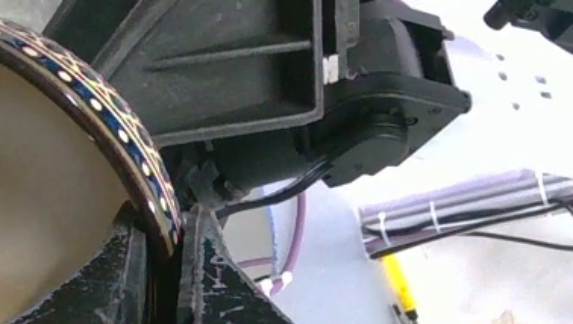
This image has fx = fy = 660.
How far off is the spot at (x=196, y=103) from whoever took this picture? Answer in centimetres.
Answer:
18.5
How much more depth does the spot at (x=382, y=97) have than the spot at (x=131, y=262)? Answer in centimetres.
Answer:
23.0
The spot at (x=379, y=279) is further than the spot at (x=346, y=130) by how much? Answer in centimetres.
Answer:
40.8
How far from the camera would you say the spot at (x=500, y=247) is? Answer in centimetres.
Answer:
82.4
